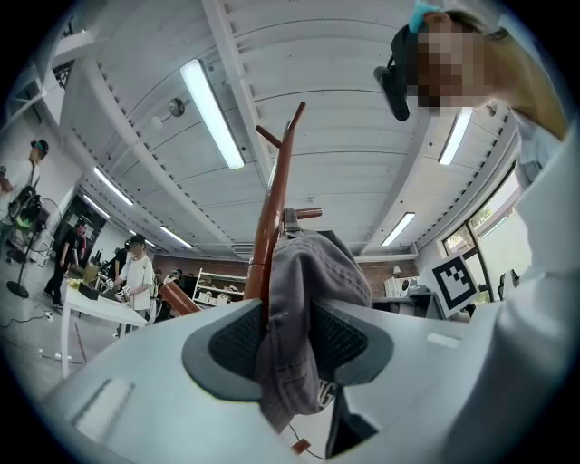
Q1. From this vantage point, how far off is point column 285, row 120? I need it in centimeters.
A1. Approximately 131.6 centimeters.

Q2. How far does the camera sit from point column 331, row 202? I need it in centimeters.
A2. The camera is 239.9 centimeters from point column 331, row 202.

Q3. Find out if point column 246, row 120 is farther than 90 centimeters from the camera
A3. Yes

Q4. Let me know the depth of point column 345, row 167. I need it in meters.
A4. 1.757 meters, roughly.

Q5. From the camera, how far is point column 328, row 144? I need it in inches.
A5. Depth: 59.6 inches.

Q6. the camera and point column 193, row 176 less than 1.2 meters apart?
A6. No

